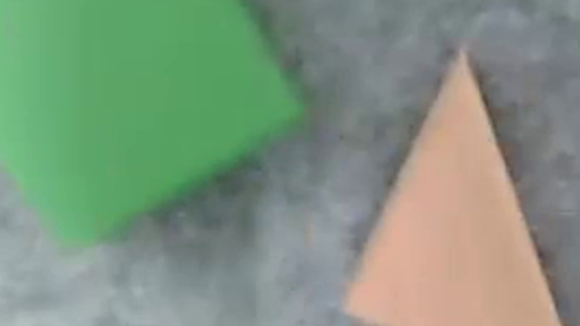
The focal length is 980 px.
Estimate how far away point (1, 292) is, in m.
0.14
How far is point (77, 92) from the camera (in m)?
0.12
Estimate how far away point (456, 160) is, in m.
0.13
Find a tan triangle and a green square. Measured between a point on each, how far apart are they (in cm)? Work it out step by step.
Tan triangle: at (451, 278), depth ~ 13.1 cm
Green square: at (97, 44), depth ~ 11.8 cm
Offset in the image plane ~ 5.3 cm
Depth offset = 13.1 - 11.8 = 1.3 cm
Total distance = sqrt(offset in the image plane**2 + depth offset**2) = sqrt(5.3**2 + 1.3**2) = 5.5 cm
